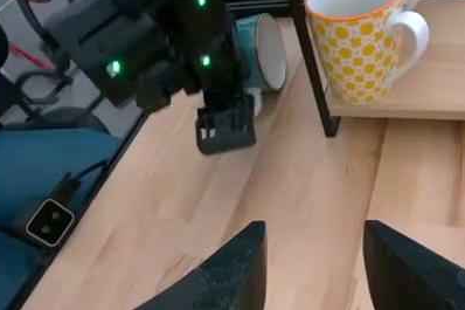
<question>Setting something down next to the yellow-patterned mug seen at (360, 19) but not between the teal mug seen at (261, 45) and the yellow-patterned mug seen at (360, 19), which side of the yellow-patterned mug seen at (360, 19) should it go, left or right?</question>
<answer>right</answer>
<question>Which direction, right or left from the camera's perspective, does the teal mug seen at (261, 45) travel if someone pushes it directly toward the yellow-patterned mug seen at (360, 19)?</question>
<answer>right</answer>
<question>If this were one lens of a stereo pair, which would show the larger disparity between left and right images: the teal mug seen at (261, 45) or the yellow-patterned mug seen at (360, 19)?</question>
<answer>the yellow-patterned mug</answer>
